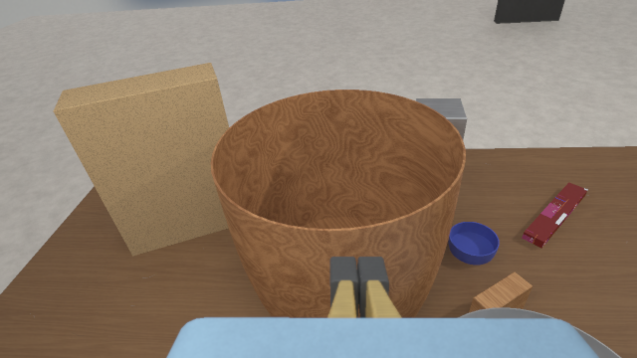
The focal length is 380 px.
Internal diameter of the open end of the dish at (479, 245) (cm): 5.5 cm
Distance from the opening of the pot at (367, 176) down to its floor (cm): 18.6 cm
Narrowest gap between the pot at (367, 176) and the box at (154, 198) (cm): 4.7 cm
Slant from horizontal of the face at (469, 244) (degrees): 0°
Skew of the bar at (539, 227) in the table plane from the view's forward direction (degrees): 51°
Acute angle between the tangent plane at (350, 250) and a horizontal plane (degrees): 90°
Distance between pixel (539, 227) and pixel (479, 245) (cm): 8.2 cm
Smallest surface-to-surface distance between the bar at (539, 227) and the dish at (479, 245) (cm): 4.0 cm
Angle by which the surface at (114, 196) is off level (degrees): 90°
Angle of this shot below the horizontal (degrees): 37°
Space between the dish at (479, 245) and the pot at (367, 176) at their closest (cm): 3.6 cm
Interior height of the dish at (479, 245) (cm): 1.6 cm
